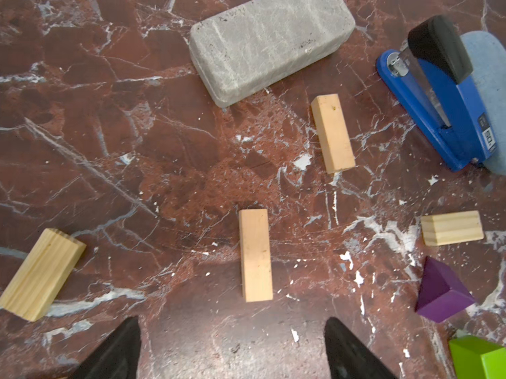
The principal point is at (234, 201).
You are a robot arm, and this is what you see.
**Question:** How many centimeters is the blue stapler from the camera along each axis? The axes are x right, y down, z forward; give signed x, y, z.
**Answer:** [24.0, -7.9, 22.8]

